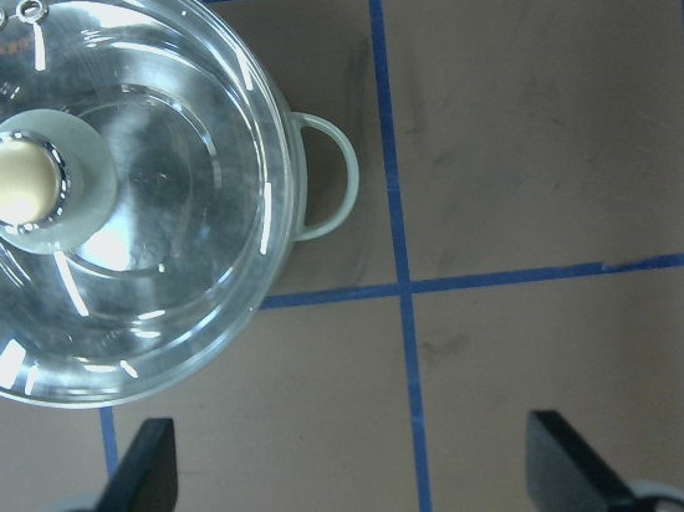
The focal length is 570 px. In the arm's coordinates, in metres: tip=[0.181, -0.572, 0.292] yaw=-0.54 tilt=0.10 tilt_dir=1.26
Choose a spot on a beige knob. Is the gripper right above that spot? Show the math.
Beige knob: pixel (18, 177)
Spot straight below the gripper: (329, 291)
Gap right in the image: about -0.137 m
Gap up in the image: about 0.077 m
Image right, in the arm's axes = (cos(yaw), sin(yaw)) = (cos(-0.54), sin(-0.54)) = (0.858, -0.514)
Image up, in the arm's axes = (-sin(yaw), cos(yaw)) = (0.514, 0.858)
Move = gap right * image right + gap up * image up = -0.137 * (0.858, -0.514) + 0.077 * (0.514, 0.858) = (-0.078, 0.136) m
Goal = tip + move = (0.181, -0.572) + (-0.078, 0.136) = (0.103, -0.436) m
Length of the move = sqrt((-0.078)^2 + 0.136^2) = 0.157 m
Lined up (within 0.02 m)? 0.157 >= 0.02, so no
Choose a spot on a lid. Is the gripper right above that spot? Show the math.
Lid: pixel (100, 185)
Spot straight below the gripper: (329, 291)
Gap right in the image: about -0.111 m
Gap up in the image: about 0.074 m
Image right, in the arm's axes = (cos(yaw), sin(yaw)) = (cos(-0.54), sin(-0.54)) = (0.858, -0.514)
Image up, in the arm's axes = (-sin(yaw), cos(yaw)) = (0.514, 0.858)
Move = gap right * image right + gap up * image up = -0.111 * (0.858, -0.514) + 0.074 * (0.514, 0.858) = (-0.057, 0.121) m
Goal = tip + move = (0.181, -0.572) + (-0.057, 0.121) = (0.124, -0.451) m
Length of the move = sqrt((-0.057)^2 + 0.121^2) = 0.134 m
Lined up (within 0.02 m)? 0.134 >= 0.02, so no
